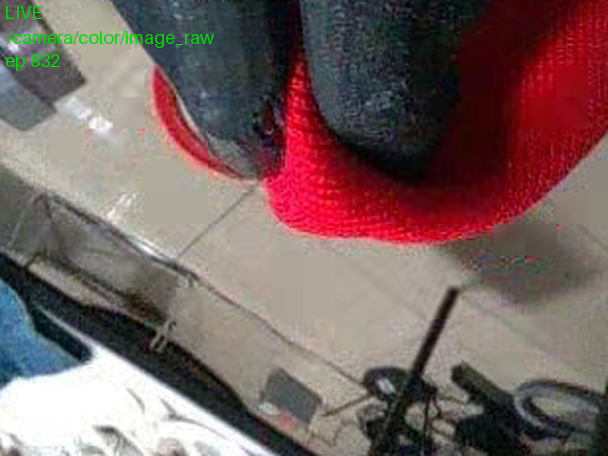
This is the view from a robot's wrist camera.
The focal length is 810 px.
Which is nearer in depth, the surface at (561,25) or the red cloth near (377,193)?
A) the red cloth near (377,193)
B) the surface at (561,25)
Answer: A
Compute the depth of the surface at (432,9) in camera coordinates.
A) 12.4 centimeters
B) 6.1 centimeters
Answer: B
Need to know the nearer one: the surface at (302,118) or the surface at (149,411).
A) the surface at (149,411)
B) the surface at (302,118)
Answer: B
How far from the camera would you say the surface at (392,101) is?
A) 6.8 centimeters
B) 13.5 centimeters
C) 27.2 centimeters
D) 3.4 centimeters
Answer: A
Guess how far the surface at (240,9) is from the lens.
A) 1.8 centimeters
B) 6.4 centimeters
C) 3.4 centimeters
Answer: B
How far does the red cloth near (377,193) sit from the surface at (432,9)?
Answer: 2.0 centimeters
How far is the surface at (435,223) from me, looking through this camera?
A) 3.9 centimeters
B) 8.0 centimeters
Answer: B
